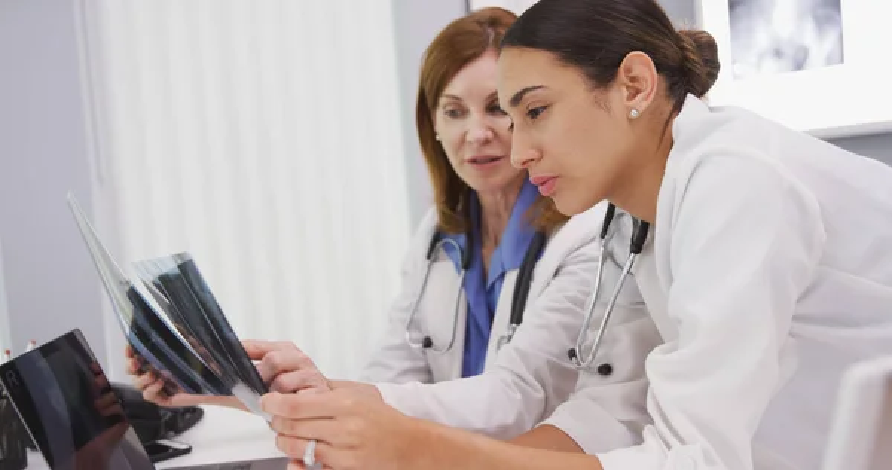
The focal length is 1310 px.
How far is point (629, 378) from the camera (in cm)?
149.4
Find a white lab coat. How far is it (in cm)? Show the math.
Position in the image: (527, 354)
Edge pixels: (372, 360), (657, 339)
Apparent size = sqrt((657 - 372)^2 + (360 - 339)^2) = 286 px
True size: about 36.2 cm
Depth = focal length * true size / apparent size = 1310 * 36.2 / 286 = 165.8 cm
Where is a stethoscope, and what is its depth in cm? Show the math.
Position in the image: (616, 292)
Edge pixels: (579, 368), (634, 219)
Apparent size = sqrt((634 - 579)^2 + (368 - 219)^2) = 159 px
True size: about 17.4 cm
Depth = focal length * true size / apparent size = 1310 * 17.4 / 159 = 143.4 cm
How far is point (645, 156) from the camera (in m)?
1.365
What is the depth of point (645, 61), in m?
1.327
